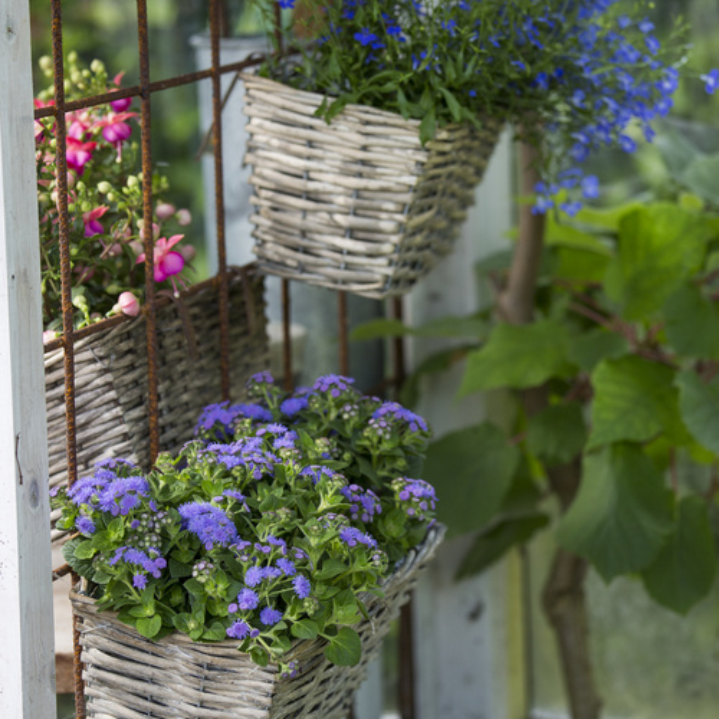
What is the true 3D distance from the green leaf at (619, 512) to the foliage in basket at (256, 522)? No need to be exact.
Approximately 0.6 m.
For a two-finger grasp, how wide is the foliage in basket at (256, 522)? No need to be exact.
Approximately 0.3 m.
camera to the green leaf at (619, 512) distance pls
No need to be exact.
Approximately 1.7 m.
I want to know how far the hanging planter at (174, 371) is from the camera. No need to be exact.
Approximately 1.5 m.
Let me know the depth of the basket rim at (158, 305). No need to be exact.
Approximately 1.4 m.
